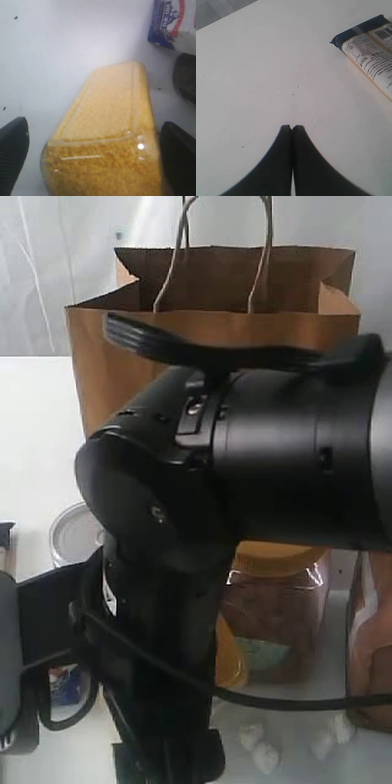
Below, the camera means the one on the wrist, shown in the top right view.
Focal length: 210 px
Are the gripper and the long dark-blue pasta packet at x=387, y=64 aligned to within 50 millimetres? No
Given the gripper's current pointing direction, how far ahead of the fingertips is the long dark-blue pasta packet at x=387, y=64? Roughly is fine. About 0.14 metres, forward only.
